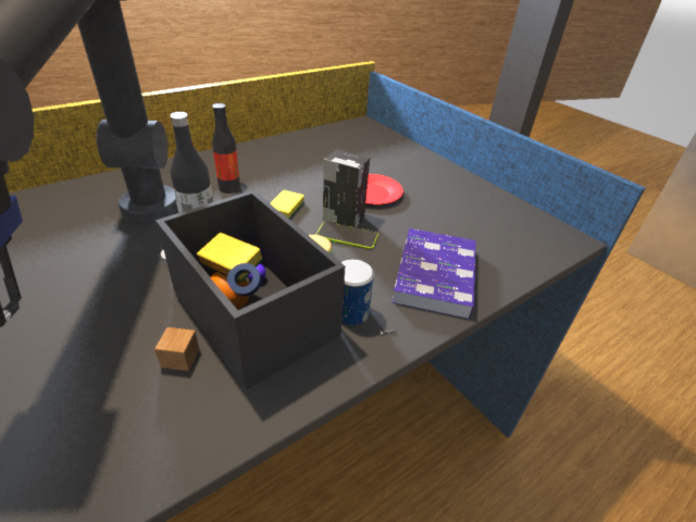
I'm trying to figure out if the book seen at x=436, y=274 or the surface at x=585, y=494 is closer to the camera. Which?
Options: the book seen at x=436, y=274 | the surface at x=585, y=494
the book seen at x=436, y=274
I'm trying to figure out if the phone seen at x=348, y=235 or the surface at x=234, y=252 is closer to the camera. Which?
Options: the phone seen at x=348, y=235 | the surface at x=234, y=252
the surface at x=234, y=252
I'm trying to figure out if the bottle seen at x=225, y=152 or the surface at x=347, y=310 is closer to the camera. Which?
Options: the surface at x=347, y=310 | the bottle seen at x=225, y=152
the surface at x=347, y=310
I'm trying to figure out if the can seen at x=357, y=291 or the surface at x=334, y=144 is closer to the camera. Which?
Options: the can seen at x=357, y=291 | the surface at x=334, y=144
the can seen at x=357, y=291
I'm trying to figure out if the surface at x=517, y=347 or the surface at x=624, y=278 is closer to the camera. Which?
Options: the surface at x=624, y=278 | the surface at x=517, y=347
the surface at x=517, y=347
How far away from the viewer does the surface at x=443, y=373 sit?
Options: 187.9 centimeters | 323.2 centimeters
187.9 centimeters
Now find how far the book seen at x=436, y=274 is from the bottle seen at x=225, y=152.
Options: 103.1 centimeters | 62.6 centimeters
62.6 centimeters
